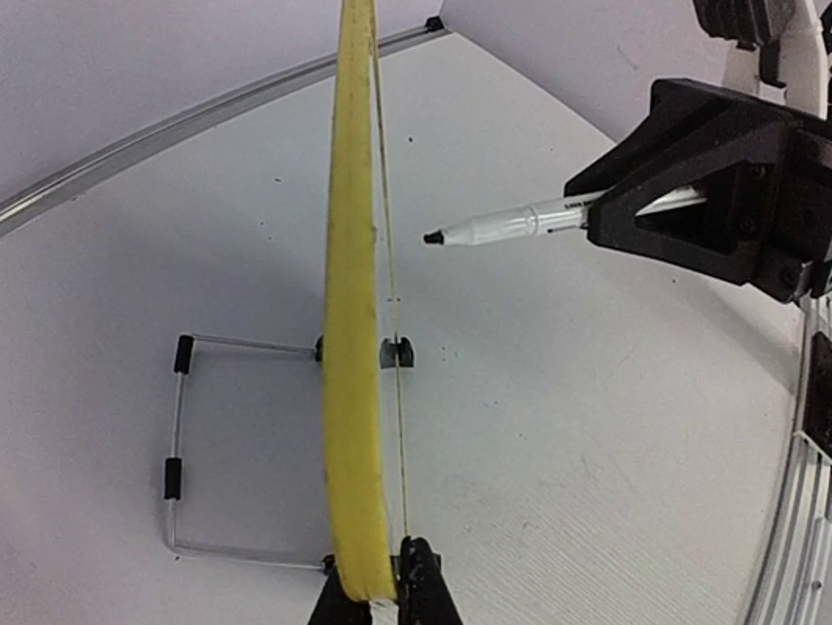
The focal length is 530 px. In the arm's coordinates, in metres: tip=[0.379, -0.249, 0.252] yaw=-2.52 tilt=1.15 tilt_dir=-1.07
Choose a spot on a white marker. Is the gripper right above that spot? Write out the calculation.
White marker: pixel (545, 217)
Spot straight below the gripper: (284, 618)
Error right in the image ≈ 0.045 m
Error up in the image ≈ 0.095 m
Image right, in the arm's axes = (cos(yaw), sin(yaw)) = (cos(-2.52), sin(-2.52)) = (-0.813, -0.582)
Image up, in the arm's axes = (-sin(yaw), cos(yaw)) = (0.582, -0.813)
Move = error right × image right + error up × image up = 0.045 × (-0.813, -0.582) + 0.095 × (0.582, -0.813) = (0.019, -0.103) m
Target = tip + move = (0.379, -0.249) + (0.019, -0.103) = (0.398, -0.352) m
Distance to move = √(0.019² + (-0.103)²) = 0.105 m
Lined up (within 0.02 m)? 0.105 ≥ 0.02, so no
